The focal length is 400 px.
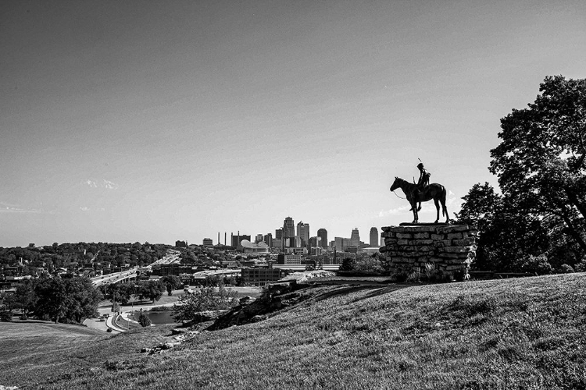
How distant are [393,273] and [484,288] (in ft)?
26.4

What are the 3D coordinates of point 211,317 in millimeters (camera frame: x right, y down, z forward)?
(-5060, 7578, 24531)

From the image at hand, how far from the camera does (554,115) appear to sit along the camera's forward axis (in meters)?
23.1

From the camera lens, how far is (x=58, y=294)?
221ft

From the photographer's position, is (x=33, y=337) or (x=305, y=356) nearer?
(x=305, y=356)

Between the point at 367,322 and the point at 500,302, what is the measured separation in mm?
3354

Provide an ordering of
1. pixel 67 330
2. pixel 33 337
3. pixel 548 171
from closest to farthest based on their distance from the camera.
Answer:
pixel 548 171 < pixel 33 337 < pixel 67 330

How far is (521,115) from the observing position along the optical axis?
24344 mm

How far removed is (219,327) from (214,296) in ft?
125

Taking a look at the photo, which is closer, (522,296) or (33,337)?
(522,296)

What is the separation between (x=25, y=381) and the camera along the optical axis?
13.4 metres

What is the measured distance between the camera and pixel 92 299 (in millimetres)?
75688

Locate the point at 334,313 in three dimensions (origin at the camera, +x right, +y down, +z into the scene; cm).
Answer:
(137, 391, 1298)

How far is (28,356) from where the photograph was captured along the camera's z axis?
21.6 meters

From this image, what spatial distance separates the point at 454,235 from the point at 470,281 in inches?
107

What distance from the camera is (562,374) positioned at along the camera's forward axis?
5.28m

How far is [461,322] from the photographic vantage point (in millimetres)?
8953

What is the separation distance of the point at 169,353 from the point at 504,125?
76.9 ft

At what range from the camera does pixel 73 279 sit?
73688 mm

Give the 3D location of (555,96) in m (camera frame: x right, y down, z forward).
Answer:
(15.30, -5.77, 23.11)

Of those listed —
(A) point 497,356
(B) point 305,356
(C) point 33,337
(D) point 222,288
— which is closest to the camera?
(A) point 497,356

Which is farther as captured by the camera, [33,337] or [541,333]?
[33,337]

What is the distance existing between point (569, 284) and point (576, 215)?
1719cm
